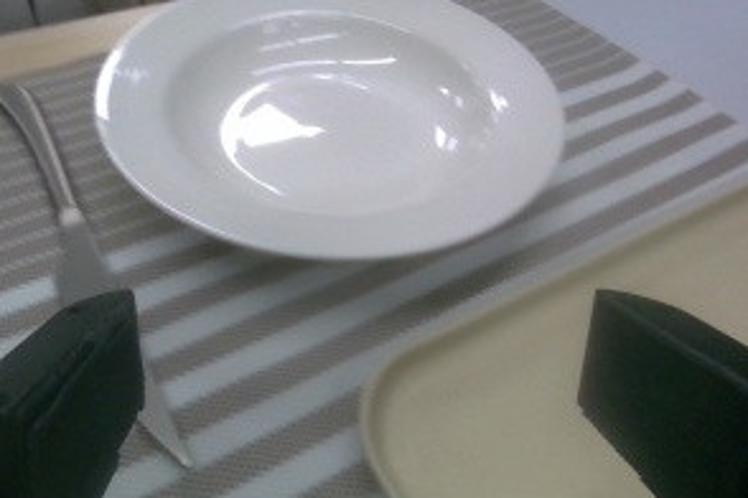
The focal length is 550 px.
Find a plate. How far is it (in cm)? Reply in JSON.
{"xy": [329, 113], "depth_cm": 28.3}
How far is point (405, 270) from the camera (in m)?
0.230
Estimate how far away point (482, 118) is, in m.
0.262
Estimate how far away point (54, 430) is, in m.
0.066
